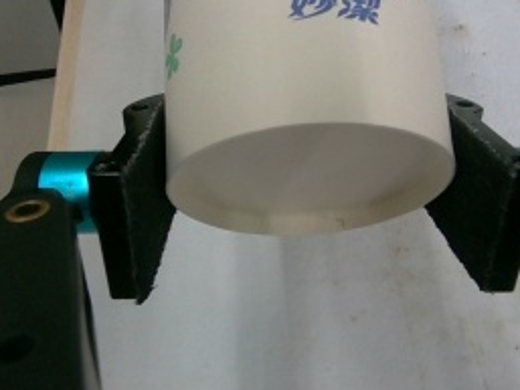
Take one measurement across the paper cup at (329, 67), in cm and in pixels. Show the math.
Real span ≈ 5.1 cm
Endpoints: (167, 72), (438, 64)
Apparent span = √((438 − 167)² + (72 − 64)²) = 271 px
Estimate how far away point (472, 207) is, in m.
0.085
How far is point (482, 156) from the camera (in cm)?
8.1
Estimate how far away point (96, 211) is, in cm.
7.7
